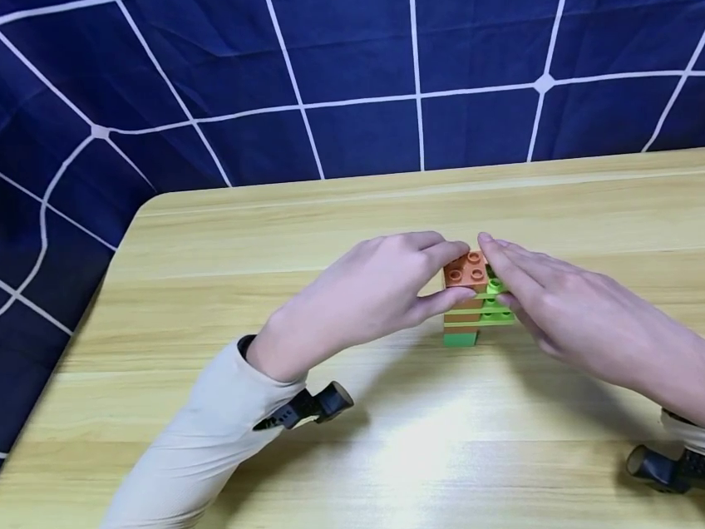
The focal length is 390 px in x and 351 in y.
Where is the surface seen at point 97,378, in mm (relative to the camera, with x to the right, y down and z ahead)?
(-288, 144, 457)

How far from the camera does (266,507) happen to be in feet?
1.152

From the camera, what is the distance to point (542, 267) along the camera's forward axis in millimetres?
263

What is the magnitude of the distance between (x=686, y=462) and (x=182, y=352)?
0.472 m

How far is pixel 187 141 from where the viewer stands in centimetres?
58.7

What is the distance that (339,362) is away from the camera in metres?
0.403

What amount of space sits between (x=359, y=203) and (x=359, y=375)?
280 millimetres

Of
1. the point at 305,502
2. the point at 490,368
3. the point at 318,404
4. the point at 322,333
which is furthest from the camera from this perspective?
the point at 490,368

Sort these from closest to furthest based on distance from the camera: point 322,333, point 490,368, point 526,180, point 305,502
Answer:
point 322,333
point 305,502
point 490,368
point 526,180

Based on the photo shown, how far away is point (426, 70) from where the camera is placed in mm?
476

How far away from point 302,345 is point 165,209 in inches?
19.20

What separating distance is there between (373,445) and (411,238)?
0.791 ft

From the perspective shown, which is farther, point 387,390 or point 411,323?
point 387,390

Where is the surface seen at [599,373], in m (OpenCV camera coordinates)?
(0.156, 0.076, 0.232)

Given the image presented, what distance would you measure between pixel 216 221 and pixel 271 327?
0.382m

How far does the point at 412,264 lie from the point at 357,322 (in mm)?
53

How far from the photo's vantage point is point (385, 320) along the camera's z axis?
245 mm

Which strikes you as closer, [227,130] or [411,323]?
[411,323]

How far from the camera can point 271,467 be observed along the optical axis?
369 mm

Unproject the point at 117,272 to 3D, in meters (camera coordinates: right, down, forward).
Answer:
(-0.325, 0.014, 0.561)

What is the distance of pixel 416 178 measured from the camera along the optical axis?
57.7 centimetres

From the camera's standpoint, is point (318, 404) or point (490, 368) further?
point (490, 368)

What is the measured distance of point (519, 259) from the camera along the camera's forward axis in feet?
0.929
